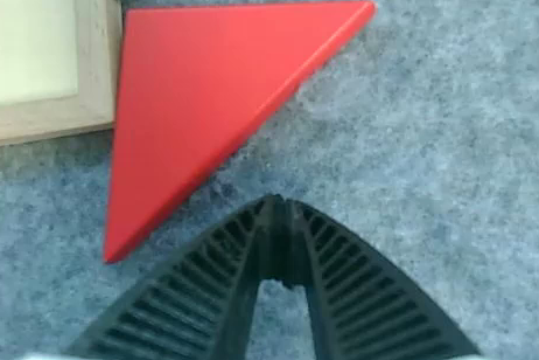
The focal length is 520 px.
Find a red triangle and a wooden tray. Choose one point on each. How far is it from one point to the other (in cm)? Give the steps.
Red triangle: pixel (205, 70), depth ~ 13.6 cm
Wooden tray: pixel (27, 23), depth ~ 15.3 cm
Gap across the image ~ 5.7 cm
Depth gap = 15.3 - 13.6 = 1.7 cm
Total distance = sqrt(gap across the image**2 + depth gap**2) = sqrt(5.7**2 + 1.7**2) = 5.9 cm
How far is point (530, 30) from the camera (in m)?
0.13
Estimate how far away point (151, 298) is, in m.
0.09
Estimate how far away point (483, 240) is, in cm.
12.8
